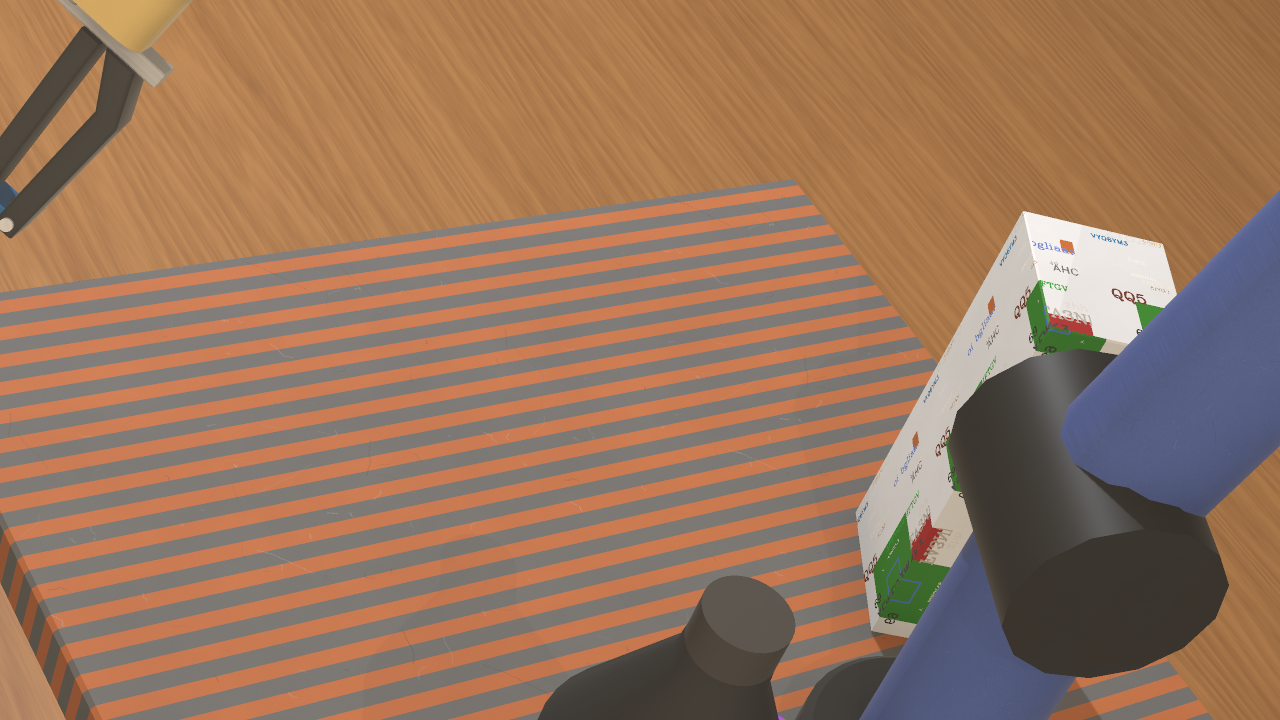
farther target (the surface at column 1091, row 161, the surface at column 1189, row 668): the surface at column 1091, row 161
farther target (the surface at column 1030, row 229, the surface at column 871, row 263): the surface at column 871, row 263
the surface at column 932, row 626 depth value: 108.0 cm
